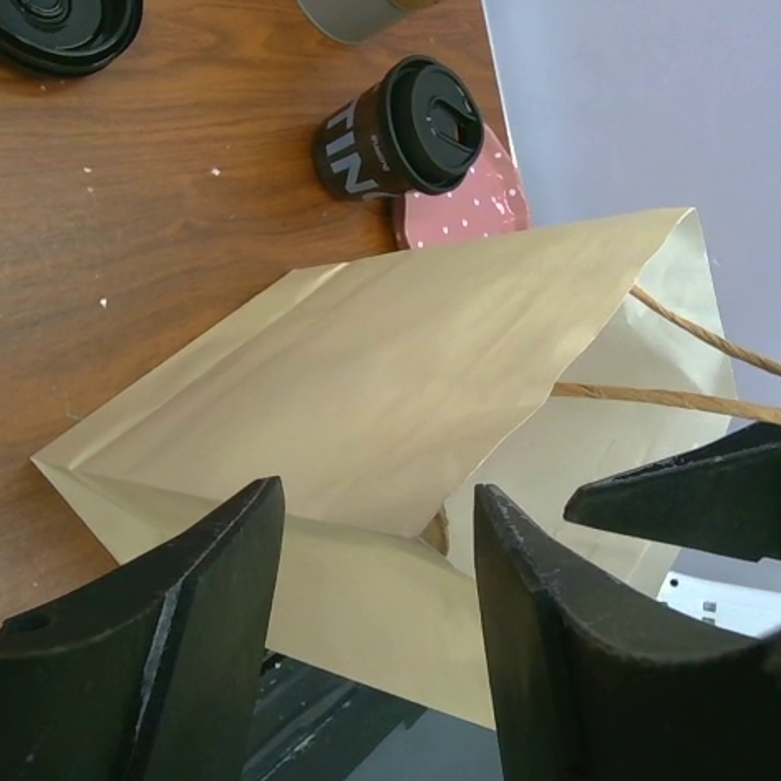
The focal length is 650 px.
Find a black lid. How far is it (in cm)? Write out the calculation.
Location: (436, 121)
Endpoints: (403, 61), (462, 178)
Span in pixels = sqrt((462 - 403)**2 + (178 - 61)**2) = 131 px
Actual span ~ 8.3 cm
Depth = focal length * actual span / span in pixels = 650 * 8.3 / 131 = 41.2 cm
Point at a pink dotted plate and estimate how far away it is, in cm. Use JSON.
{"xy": [485, 208], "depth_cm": 62.8}
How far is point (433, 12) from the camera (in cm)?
59.7
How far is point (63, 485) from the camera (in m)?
0.308
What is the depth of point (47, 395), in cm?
33.6
